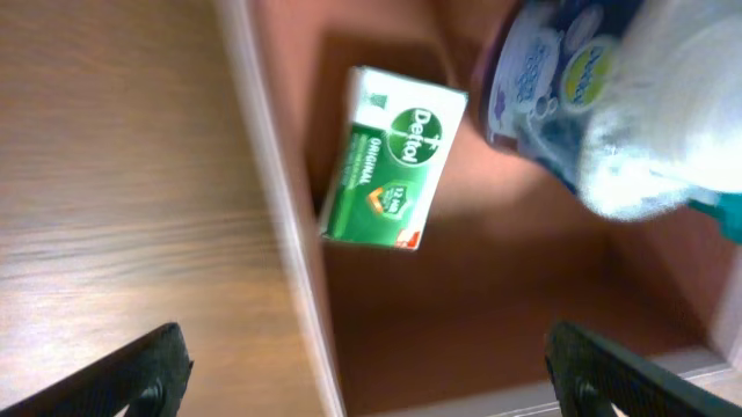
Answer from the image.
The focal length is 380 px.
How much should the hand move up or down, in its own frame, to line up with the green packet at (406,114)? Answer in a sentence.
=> In the gripper's frame, the vertical correction needed to align with the green packet at (406,114) is 3.5 cm up.
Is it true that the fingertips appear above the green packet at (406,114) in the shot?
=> No.
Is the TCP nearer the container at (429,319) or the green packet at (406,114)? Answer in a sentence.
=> Of the two candidates, the container at (429,319) and the green packet, the one nearest the TCP is the green packet.
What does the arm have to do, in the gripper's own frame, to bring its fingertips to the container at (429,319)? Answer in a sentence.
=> In the gripper's frame, the offset from the fingertips to the container at (429,319) is 3.6 cm right, 9.6 cm down and 11.4 cm forward.
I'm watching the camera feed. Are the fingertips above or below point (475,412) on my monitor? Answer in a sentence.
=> In the photo, the fingertips are above point (475,412).
